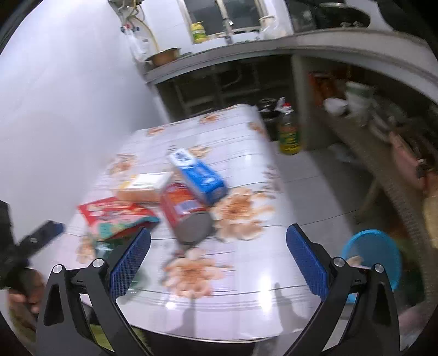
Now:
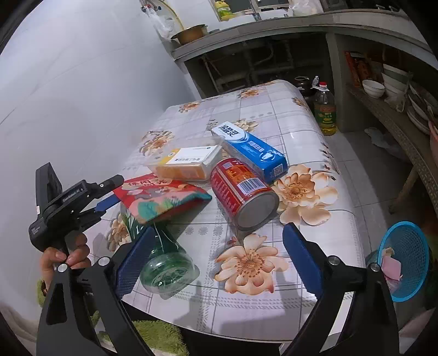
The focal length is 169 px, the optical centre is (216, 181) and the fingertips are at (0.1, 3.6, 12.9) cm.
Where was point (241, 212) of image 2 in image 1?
[180, 229]
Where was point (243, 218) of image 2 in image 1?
[183, 235]
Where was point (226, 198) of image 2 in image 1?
[169, 217]
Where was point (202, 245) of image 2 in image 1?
[153, 257]
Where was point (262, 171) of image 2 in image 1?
[203, 194]
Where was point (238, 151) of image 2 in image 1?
[185, 176]
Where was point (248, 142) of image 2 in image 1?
[195, 168]
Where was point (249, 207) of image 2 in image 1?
[186, 226]
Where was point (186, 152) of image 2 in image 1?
[142, 178]
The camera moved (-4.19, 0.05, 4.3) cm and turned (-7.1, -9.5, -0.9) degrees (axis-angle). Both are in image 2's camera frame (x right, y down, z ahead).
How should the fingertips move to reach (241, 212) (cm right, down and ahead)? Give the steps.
Match in image 1: (180, 229)
Lens distortion: too large to triangulate
Depth by eye ≈ 18.0 cm
Right of the camera = (x − centre x) × depth / focal length = (241 − 216) × 18.0 / 169 = 2.7 cm
Down from the camera = (y − centre y) × depth / focal length = (212 − 181) × 18.0 / 169 = 3.3 cm
Offset = (right, down, depth) − fingertips = (2.7, 3.3, 18.0) − (0.1, 3.6, 12.9) = (2.6, -0.3, 5.1) cm
Would closing now pinch that exact spot? no
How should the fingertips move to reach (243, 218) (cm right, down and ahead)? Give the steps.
Match in image 1: (183, 235)
Lens distortion: too large to triangulate
Depth by eye ≈ 18.8 cm
Right of the camera ≈ 3.0 cm
Down from the camera ≈ 4.3 cm
Offset = (right, down, depth) − fingertips = (3.0, 4.3, 18.8) − (0.1, 3.6, 12.9) = (2.9, 0.7, 5.9) cm
Would closing now pinch that exact spot? no
